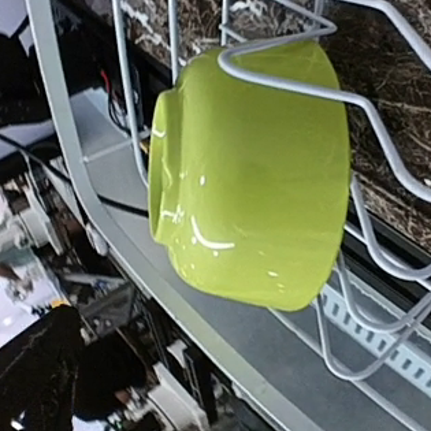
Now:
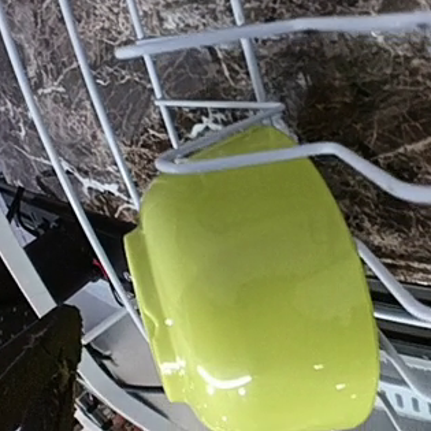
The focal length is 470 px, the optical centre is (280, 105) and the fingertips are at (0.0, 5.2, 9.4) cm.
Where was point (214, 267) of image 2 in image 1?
[232, 147]
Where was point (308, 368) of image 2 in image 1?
[277, 256]
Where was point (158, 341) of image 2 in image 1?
[167, 193]
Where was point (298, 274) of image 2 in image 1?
[296, 177]
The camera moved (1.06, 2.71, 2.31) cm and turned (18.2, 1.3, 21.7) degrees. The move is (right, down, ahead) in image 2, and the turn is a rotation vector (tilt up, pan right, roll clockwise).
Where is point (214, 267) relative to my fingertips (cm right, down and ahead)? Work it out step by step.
Match in image 1: (232, 147)
Lens distortion: too large to triangulate
Depth ≈ 10.8 cm
Right of the camera ≈ -1.6 cm
Down from the camera ≈ 3.9 cm
From the fingertips = (right, down, depth) - fingertips = (-1.6, 3.9, 10.8) - (0.0, 5.2, 9.4) = (-1.6, -1.3, 1.4) cm
Between the fingers? no
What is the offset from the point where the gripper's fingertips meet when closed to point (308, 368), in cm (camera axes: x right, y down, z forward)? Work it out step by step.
Match in image 1: (277, 256)
Lens distortion: too large to triangulate
Depth ≈ 9.8 cm
Right of the camera ≈ 0.7 cm
Down from the camera ≈ 6.1 cm
From the fingertips = (right, down, depth) - fingertips = (0.7, 6.1, 9.8) - (0.0, 5.2, 9.4) = (0.7, 0.9, 0.4) cm
Between the fingers? maybe
